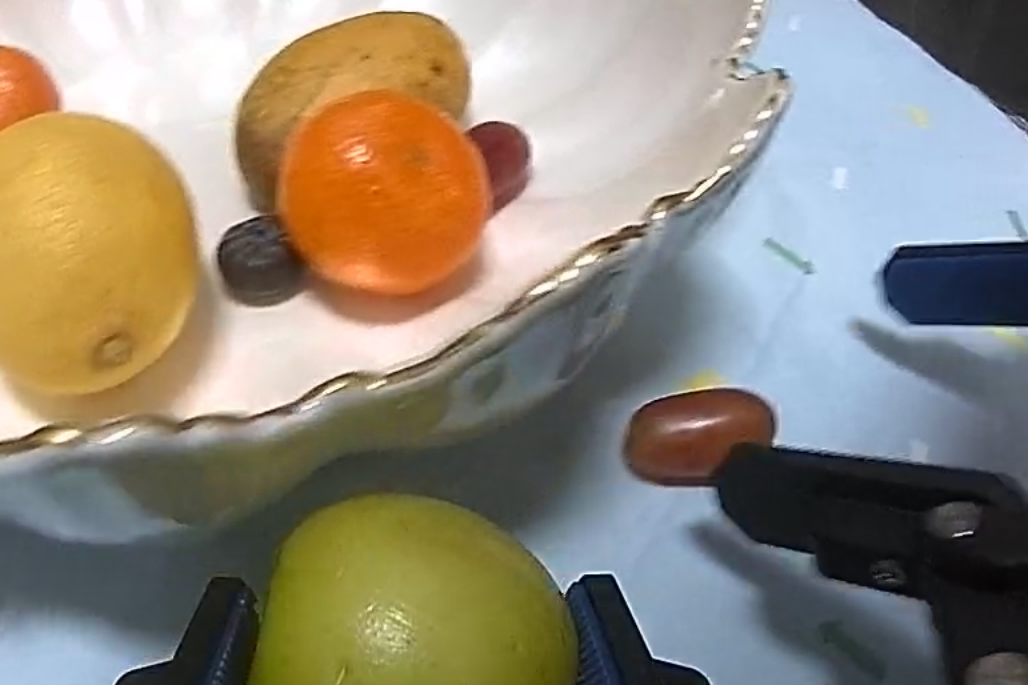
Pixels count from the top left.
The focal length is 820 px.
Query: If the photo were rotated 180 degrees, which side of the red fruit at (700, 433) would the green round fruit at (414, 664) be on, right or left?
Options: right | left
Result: right
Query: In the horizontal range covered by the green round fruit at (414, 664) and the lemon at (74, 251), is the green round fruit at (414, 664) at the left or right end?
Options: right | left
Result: right
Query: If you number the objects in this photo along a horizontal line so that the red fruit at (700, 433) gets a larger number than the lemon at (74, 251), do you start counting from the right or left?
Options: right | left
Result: left
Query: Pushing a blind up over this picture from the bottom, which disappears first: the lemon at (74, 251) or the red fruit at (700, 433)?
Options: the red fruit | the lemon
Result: the red fruit
